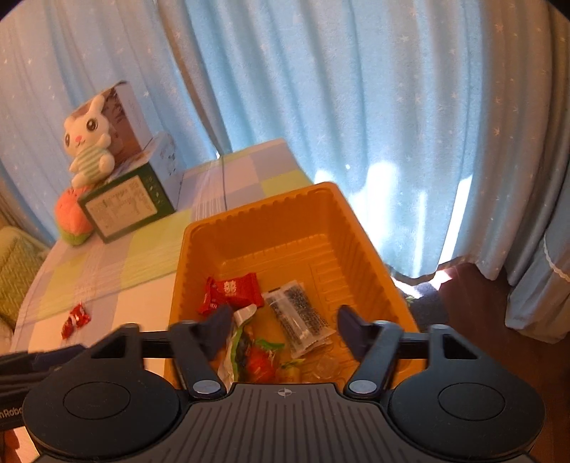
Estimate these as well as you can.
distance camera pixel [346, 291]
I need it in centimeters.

It's 29.7 centimeters away.

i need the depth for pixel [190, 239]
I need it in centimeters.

Close to 34.0 centimeters.

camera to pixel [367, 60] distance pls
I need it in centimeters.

I'd estimate 55.2 centimeters.

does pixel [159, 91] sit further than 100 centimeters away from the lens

No.

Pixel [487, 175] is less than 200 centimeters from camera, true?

Yes.

